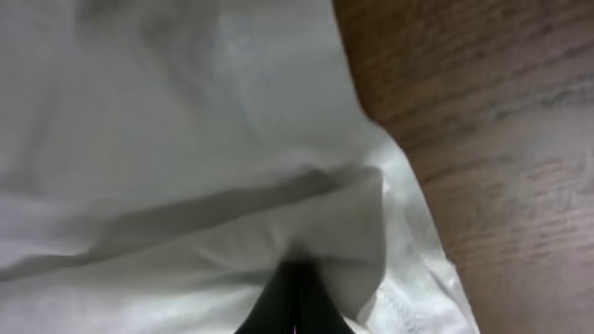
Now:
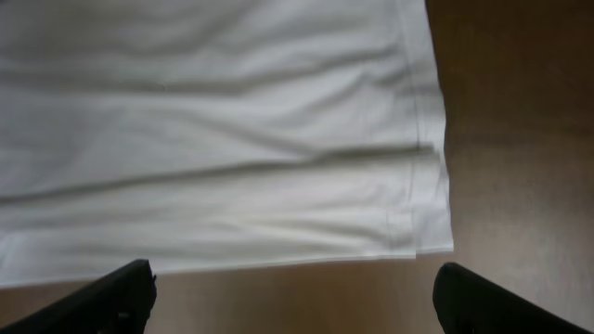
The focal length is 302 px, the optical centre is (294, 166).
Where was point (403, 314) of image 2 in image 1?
out of view
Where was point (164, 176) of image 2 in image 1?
out of view
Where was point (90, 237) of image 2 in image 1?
out of view
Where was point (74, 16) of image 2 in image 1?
out of view
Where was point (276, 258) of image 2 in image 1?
out of view
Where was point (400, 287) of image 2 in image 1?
out of view
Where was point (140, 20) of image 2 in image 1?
out of view
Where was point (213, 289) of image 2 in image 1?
out of view
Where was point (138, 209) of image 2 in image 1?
out of view
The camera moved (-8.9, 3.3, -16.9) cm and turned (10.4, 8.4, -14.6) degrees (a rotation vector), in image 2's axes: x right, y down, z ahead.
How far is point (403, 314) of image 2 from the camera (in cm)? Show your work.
Same point in image 1: out of view, so can't triangulate
Estimated depth: about 28.1 cm
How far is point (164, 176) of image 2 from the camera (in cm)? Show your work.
Same point in image 1: out of view, so can't triangulate
Estimated depth: about 29.4 cm
